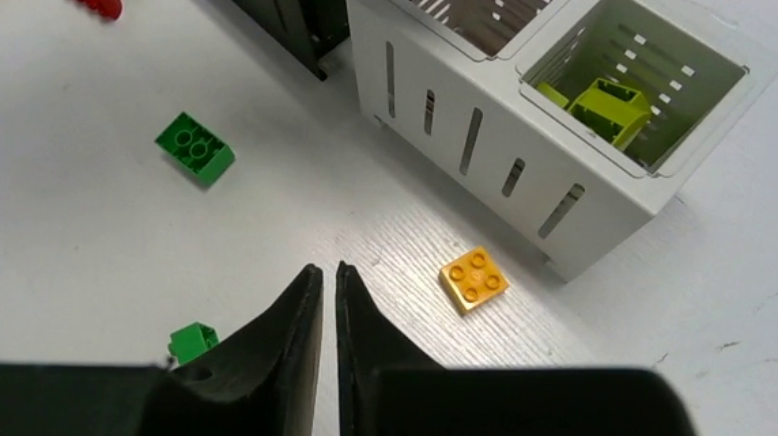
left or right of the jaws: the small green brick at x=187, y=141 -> left
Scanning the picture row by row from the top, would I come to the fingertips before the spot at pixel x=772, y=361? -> Yes.
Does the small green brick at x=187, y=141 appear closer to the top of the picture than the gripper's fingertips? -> Yes.
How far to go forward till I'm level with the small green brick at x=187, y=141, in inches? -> The small green brick at x=187, y=141: 8.4 inches.
